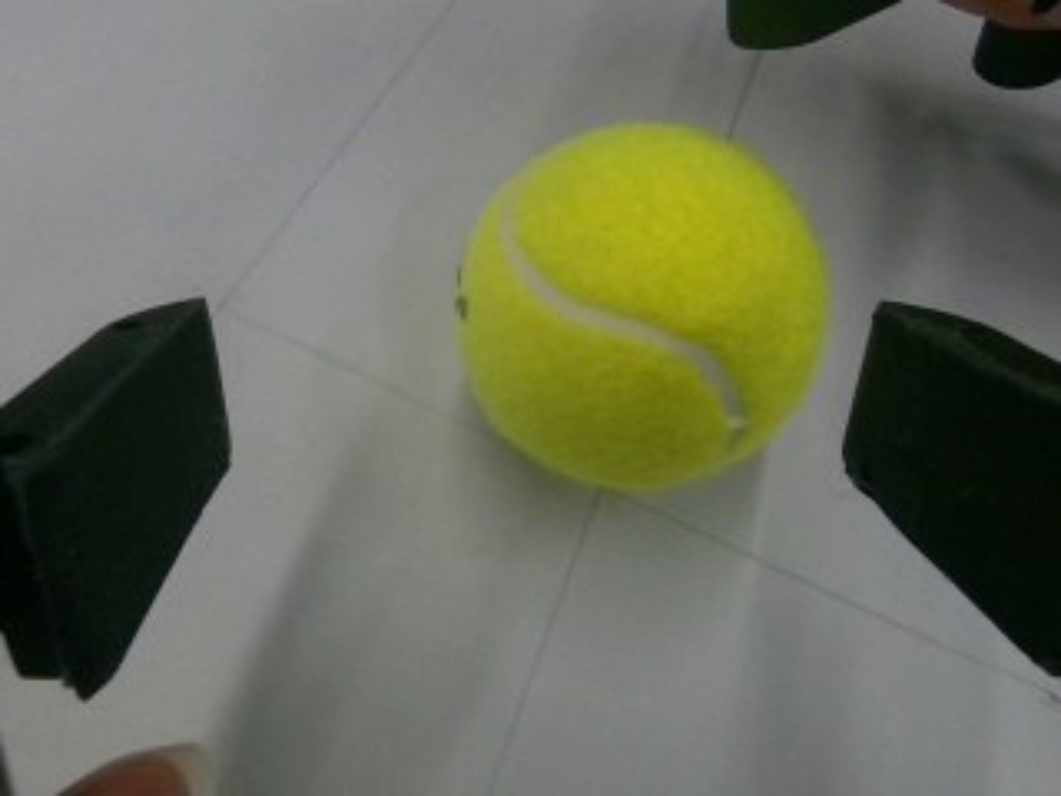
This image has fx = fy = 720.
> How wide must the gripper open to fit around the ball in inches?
2.4 inches
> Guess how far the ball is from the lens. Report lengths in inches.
4.2 inches
